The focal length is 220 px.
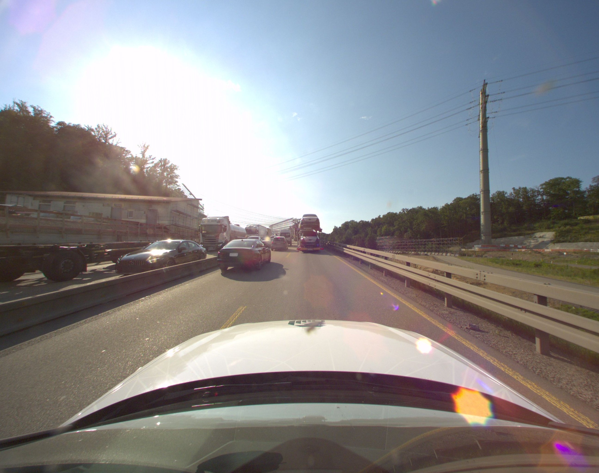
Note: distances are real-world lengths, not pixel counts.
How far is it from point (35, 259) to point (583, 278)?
3120 inches

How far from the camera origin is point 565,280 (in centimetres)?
4182

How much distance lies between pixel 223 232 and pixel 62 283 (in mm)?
16581

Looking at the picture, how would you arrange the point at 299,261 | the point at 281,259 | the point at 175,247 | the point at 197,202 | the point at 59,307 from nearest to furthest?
the point at 59,307 < the point at 175,247 < the point at 299,261 < the point at 281,259 < the point at 197,202

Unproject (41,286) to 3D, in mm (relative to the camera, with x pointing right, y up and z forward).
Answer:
(-8255, -1603, 7042)

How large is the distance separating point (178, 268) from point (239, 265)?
7.33ft

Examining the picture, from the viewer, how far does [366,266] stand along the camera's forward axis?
11608mm

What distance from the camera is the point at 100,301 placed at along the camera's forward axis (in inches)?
201

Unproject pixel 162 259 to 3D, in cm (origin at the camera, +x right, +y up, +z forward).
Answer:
(-567, -95, 901)

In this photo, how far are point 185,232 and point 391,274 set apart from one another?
3577 cm

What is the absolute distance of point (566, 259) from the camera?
256 feet

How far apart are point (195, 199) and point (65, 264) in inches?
1446

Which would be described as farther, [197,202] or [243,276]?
[197,202]

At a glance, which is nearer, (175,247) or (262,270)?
(262,270)

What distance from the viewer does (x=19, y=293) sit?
20.3ft

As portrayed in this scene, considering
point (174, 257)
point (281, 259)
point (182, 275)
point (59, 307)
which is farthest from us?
point (281, 259)

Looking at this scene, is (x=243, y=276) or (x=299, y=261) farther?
(x=299, y=261)

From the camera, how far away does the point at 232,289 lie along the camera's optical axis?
6658mm

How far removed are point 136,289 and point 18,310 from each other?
8.12ft

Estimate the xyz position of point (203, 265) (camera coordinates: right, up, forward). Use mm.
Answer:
(-4686, -1431, 10528)

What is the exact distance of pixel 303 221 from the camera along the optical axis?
20578 mm

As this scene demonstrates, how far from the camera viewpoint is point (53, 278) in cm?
835

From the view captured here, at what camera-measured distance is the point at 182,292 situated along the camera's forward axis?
20.4 feet
